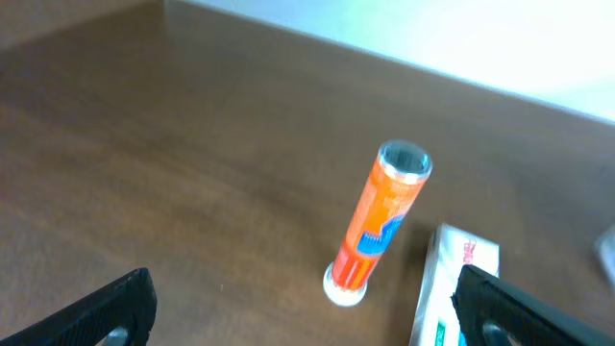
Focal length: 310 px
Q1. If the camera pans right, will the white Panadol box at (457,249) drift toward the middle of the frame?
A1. yes

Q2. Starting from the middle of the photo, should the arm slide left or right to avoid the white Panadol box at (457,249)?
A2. left

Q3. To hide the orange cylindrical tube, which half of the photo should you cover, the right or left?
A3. right

